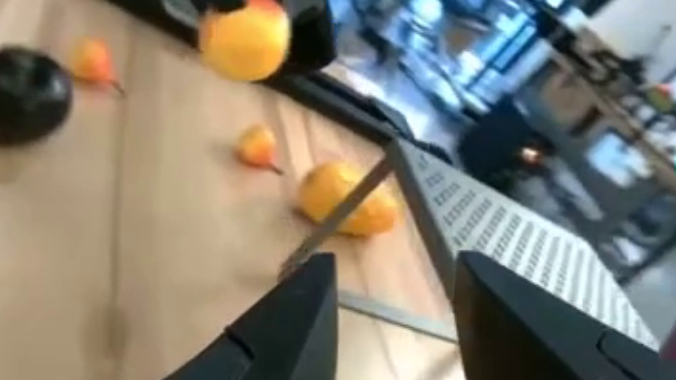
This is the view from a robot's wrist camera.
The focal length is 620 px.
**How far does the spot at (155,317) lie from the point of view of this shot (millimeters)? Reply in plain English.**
About 348 millimetres from the camera.

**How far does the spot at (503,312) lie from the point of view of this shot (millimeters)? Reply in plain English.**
About 82 millimetres from the camera.

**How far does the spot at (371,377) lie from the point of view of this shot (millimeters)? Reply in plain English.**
About 432 millimetres from the camera.

